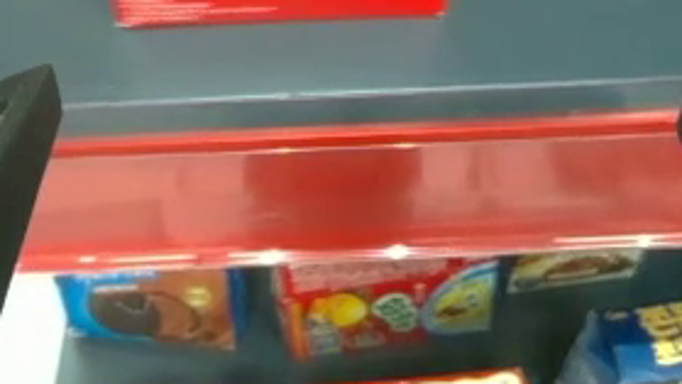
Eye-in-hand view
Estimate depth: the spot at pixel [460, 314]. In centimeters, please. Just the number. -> 56.2
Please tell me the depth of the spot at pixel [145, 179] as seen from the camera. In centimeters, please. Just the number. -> 21.3
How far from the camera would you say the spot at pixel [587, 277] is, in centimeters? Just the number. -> 59.8
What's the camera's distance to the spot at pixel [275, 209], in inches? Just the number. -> 8.6
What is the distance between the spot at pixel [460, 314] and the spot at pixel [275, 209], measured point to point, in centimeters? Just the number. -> 36.7
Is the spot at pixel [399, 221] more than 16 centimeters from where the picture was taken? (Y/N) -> Y
